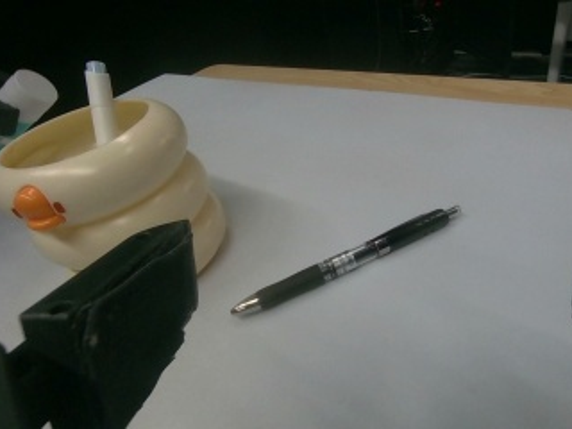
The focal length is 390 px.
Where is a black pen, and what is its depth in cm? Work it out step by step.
Location: (345, 260)
Edges: (232, 314), (459, 209)
Size in the image = √((459 - 232)² + (314 - 209)²) = 250 px
True size ≈ 15.0 cm
Distance = focal length × true size / size in the image = 390 × 15.0 / 250 = 23.4 cm
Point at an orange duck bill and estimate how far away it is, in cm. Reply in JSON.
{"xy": [40, 208], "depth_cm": 17.8}
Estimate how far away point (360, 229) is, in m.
0.257
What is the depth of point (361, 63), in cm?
159.5
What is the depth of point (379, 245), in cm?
23.1
